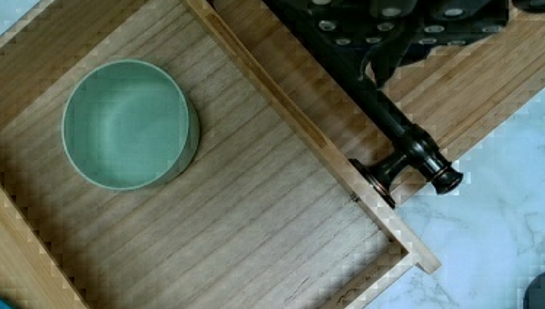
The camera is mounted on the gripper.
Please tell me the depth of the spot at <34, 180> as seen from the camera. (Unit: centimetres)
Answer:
Approximately 44.8 centimetres
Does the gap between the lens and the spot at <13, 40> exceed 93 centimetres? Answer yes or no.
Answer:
No
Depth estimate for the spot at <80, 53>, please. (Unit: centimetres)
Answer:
Approximately 45.2 centimetres
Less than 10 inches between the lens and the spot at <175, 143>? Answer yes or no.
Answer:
No
